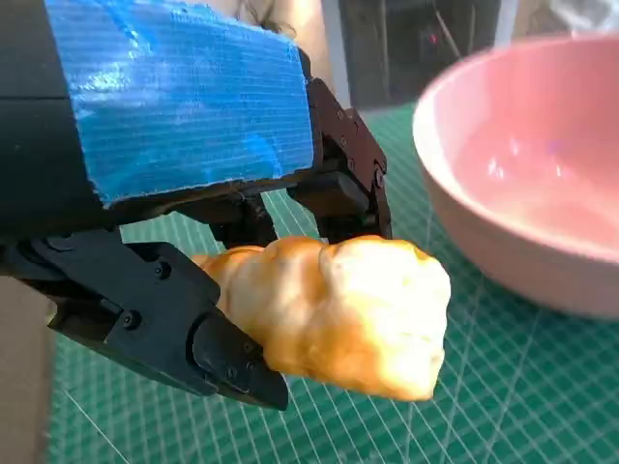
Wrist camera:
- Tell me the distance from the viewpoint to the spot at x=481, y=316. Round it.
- Around 0.23 metres.
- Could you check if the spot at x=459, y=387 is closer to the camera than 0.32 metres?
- Yes
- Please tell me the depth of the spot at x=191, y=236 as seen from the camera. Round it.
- Roughly 0.33 metres.
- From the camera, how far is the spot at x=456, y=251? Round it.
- Estimated at 0.27 metres.
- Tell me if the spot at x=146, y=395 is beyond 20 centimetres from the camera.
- Yes
